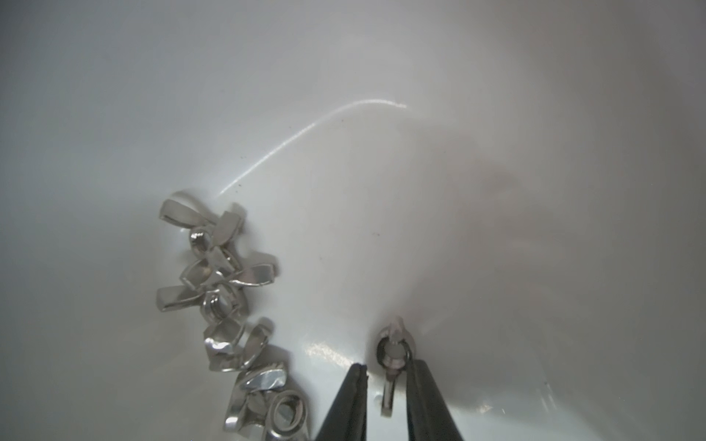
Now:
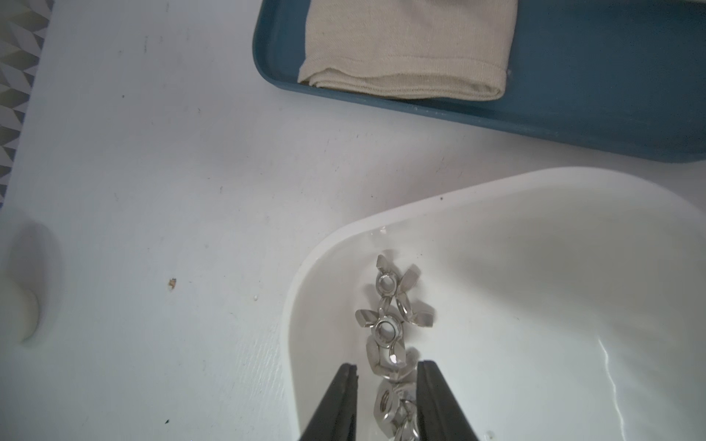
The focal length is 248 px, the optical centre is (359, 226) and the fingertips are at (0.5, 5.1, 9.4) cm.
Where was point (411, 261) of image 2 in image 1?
[229, 199]
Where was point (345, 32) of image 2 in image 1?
out of view
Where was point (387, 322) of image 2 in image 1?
[218, 294]
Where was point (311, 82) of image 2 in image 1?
out of view
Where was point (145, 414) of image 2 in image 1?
out of view
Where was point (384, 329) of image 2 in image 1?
[221, 303]
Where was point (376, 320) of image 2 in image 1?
[197, 296]
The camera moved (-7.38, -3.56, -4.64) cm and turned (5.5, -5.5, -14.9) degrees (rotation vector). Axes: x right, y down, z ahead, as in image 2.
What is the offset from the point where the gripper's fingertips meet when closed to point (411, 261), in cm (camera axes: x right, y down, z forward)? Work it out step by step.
Same point in image 1: (229, 199)
Lens distortion: small
Corrected for the turn = (229, 199) rotated by (-5.5, 5.5, 14.9) degrees = (267, 196)
Shift in x = 267 - 411 = -144 px
Pixels from centre = 267 - 359 = -92 px
Depth = (focal length * move right - pixels from centre * move ahead) / shift = (248 * (-7.38) - (-92) * (-4.64)) / (-144) = (-1830.24 - 426.88) / (-144) = -2257.12 / (-144) = 15.7 cm
Right of the camera = (x - centre x) * depth / focal length = (411 - 359) * 15.7 / 248 = 3.3 cm
Down from the camera = (y - centre y) * depth / focal length = (261 - 226) * 15.7 / 248 = 2.2 cm
Offset = (right, down, depth) - fingertips = (3.3, 2.2, 15.7) - (0.5, 5.1, 9.4) = (2.8, -2.9, 6.3) cm
Between the fingers? no
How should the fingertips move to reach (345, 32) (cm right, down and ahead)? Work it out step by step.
Same point in image 1: out of view, so can't triangulate
Depth: about 16.1 cm
Right of the camera: about -1.0 cm
Down from the camera: about -11.8 cm
Offset = (right, down, depth) - fingertips = (-1.0, -11.8, 16.1) - (0.5, 5.1, 9.4) = (-1.5, -16.9, 6.7) cm
Between the fingers? no
